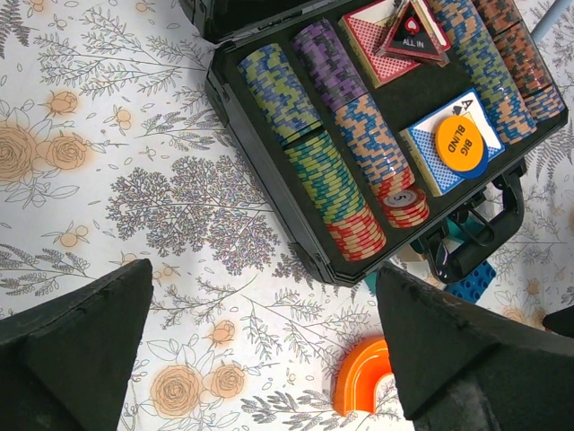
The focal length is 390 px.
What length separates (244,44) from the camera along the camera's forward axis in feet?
0.95

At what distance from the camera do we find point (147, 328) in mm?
292

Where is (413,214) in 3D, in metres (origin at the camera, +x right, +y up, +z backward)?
(0.101, 0.001, -0.317)

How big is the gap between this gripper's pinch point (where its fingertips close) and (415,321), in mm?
62

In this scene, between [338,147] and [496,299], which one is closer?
[338,147]

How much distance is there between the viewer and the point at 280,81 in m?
0.28

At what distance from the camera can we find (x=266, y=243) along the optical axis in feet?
1.10

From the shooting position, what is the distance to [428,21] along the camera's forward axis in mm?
344

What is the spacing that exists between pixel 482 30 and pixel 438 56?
6.3cm

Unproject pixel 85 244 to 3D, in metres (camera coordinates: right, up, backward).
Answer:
(-0.153, -0.022, -0.283)

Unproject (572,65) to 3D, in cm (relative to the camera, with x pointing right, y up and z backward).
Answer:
(37.1, 19.4, -51.9)

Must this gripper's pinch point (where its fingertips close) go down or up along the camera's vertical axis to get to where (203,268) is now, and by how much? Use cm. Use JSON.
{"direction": "down", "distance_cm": 2.3}

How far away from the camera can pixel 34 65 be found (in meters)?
0.28

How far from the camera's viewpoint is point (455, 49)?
0.37m

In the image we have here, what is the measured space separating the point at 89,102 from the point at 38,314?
257mm

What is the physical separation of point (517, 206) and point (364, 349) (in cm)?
21.5

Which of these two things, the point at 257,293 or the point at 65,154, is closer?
the point at 65,154

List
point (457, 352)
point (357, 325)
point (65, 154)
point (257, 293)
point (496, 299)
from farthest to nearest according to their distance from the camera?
point (496, 299), point (357, 325), point (257, 293), point (65, 154), point (457, 352)

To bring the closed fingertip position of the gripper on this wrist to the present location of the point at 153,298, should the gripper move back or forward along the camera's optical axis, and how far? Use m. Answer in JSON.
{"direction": "forward", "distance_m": 0.148}

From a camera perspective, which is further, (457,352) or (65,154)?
(65,154)

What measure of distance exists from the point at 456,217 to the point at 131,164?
0.30 m

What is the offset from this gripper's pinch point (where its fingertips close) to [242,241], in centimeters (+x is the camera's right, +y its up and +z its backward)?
(-2.8, -0.2, -18.0)

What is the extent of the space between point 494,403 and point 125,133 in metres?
0.30

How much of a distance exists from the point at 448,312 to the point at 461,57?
351 millimetres

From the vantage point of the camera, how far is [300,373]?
0.33m

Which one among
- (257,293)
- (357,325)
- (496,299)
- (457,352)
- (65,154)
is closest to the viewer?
(457,352)

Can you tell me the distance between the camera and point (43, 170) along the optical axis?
0.914ft
